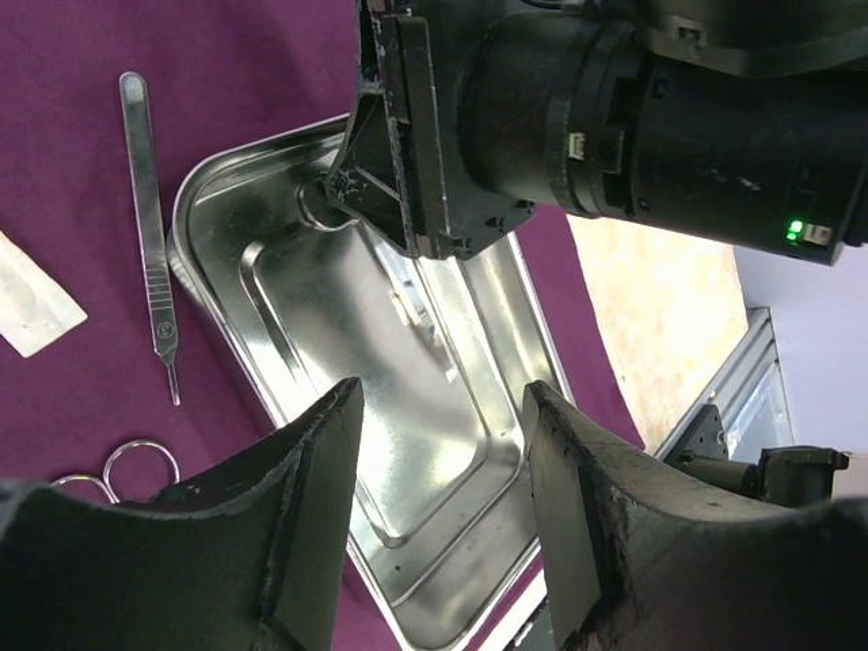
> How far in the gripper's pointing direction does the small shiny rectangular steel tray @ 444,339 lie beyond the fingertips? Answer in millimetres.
110 mm
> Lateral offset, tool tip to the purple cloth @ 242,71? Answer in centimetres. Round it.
left 9 cm
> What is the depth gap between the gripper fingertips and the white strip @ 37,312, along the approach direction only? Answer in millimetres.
37 mm
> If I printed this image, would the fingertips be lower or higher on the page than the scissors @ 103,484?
higher
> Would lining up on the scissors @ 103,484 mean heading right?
no
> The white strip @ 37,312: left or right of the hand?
left
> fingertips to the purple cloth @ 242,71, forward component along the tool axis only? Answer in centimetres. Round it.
15 cm
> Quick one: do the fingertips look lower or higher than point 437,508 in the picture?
higher
